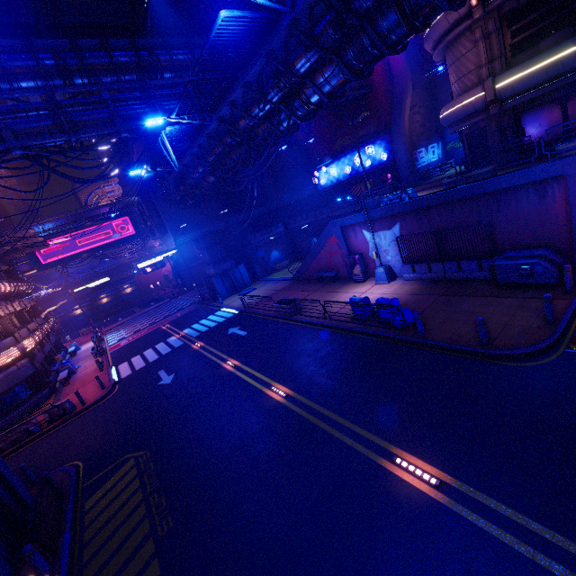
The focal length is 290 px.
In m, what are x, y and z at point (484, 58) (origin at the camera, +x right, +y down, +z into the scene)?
(10.62, -12.36, 15.55)

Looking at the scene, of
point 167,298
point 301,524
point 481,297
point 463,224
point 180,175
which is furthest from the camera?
point 167,298

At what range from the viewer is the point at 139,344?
1113 inches

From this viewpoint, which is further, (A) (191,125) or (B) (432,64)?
(B) (432,64)

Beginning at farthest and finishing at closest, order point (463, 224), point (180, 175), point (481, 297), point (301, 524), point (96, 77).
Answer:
point (180, 175) > point (96, 77) > point (463, 224) > point (481, 297) > point (301, 524)

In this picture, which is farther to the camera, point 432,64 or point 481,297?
point 432,64

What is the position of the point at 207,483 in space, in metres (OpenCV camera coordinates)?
(-2.52, 6.13, 9.02)

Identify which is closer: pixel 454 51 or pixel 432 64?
pixel 454 51

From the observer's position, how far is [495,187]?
12.6 meters

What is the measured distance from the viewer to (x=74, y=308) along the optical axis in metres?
59.4

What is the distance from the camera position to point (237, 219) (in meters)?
34.4

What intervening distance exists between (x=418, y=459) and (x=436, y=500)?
41.4 inches

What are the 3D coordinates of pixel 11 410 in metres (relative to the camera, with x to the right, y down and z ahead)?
(-19.14, 8.50, 19.92)

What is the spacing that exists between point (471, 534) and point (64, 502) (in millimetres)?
12873

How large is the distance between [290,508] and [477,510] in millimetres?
4195

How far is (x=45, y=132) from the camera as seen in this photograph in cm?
1469

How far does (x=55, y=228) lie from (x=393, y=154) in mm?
39930

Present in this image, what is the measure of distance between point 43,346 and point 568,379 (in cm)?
3570

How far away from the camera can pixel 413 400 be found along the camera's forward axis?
9078mm

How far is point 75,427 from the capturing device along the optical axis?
1614 centimetres

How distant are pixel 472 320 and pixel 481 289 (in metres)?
2.95

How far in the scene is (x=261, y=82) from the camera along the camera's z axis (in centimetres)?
1230

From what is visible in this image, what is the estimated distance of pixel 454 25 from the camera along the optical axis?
1578 cm
